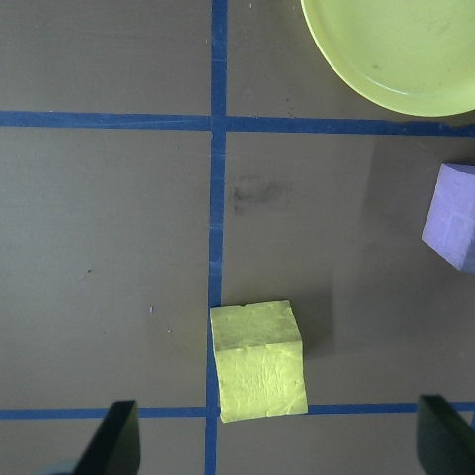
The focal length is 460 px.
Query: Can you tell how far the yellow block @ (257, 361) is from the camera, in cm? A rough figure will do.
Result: 30 centimeters
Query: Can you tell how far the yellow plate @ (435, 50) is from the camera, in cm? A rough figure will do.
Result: 30 centimeters
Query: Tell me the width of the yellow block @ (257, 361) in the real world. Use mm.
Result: 58 millimeters
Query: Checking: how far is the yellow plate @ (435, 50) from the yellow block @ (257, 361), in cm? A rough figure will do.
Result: 23 centimeters
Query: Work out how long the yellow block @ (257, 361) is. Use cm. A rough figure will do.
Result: 8 centimeters
